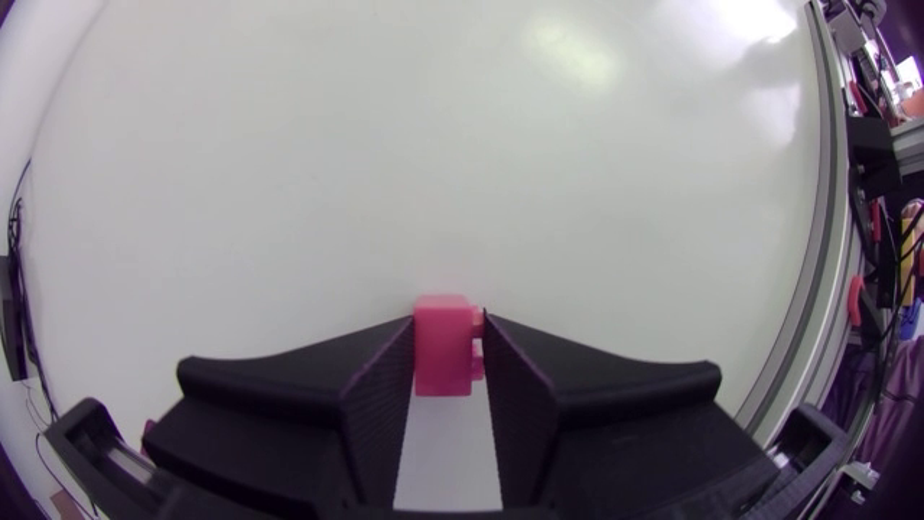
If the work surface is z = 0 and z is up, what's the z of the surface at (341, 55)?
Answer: approximately 0.0cm
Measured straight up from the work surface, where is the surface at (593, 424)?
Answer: approximately 9.9cm
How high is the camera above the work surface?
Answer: approximately 14.0cm
